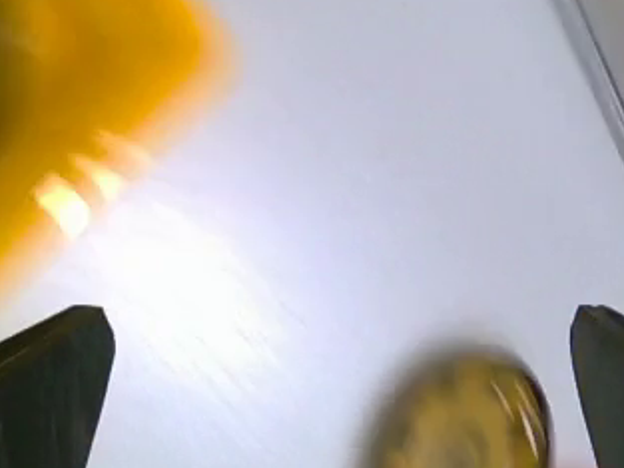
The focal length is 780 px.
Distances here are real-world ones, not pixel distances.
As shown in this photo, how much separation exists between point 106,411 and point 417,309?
183 mm

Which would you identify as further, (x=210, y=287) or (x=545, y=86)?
(x=545, y=86)

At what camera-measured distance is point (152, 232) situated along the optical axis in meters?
0.347

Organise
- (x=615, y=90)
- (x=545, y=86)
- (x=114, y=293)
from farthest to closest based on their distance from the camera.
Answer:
(x=615, y=90) > (x=545, y=86) > (x=114, y=293)

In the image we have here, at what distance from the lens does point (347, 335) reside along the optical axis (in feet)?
1.364

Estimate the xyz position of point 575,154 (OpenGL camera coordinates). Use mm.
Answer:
(178, 54, -517)

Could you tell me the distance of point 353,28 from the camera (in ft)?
1.316

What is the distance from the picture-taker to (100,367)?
15.0 centimetres

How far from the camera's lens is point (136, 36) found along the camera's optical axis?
0.293 meters

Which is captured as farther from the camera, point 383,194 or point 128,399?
point 383,194

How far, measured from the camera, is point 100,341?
151mm

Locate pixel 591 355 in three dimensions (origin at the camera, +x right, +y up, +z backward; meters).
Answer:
(0.050, -0.022, -0.137)

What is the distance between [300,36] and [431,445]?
245 mm

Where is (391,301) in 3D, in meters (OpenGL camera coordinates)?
(0.044, -0.038, -0.431)

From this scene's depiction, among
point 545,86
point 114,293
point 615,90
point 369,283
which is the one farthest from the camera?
point 615,90

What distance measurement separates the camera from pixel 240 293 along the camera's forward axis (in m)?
0.375

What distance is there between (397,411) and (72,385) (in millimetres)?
326

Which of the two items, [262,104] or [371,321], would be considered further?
[371,321]

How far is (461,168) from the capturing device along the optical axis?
0.454 meters

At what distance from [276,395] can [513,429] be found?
178 mm

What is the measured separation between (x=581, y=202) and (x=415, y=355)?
0.174 meters

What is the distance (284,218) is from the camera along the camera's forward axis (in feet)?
1.267

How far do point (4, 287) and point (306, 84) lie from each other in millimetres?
168
